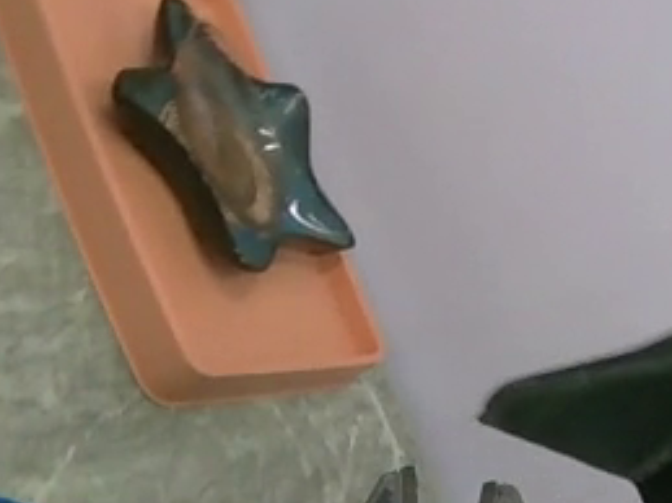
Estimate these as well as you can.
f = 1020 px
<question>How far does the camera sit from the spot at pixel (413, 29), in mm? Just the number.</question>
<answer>902</answer>
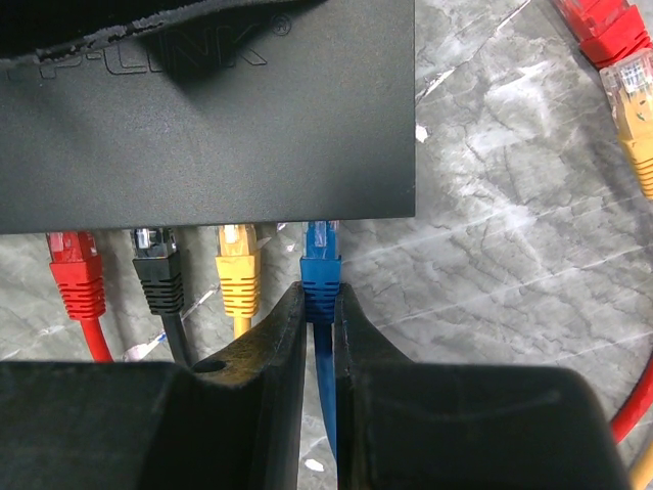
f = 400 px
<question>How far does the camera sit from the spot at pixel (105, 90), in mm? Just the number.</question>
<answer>113</answer>
